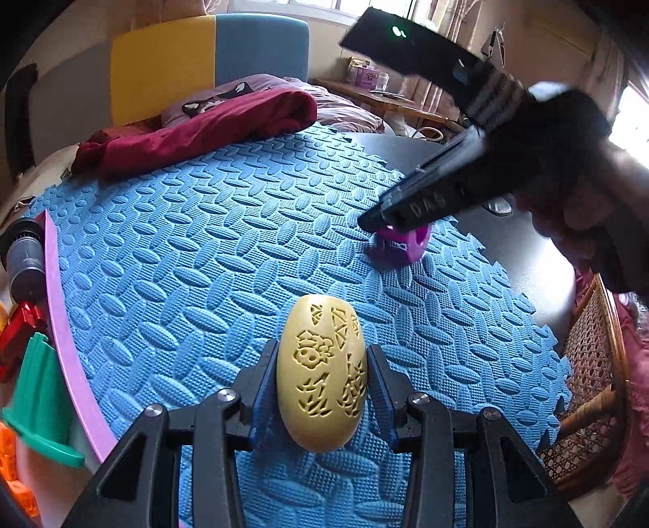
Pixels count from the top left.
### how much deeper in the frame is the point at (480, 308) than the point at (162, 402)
About 3.1 inches

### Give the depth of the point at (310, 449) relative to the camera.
About 3.4 inches

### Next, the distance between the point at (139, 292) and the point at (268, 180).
About 6.4 inches

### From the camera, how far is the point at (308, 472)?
About 3.7 inches

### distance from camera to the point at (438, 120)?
About 36.9 inches

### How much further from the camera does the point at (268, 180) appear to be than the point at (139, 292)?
About 4.0 inches

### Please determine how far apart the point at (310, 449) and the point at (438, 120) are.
About 53.0 inches

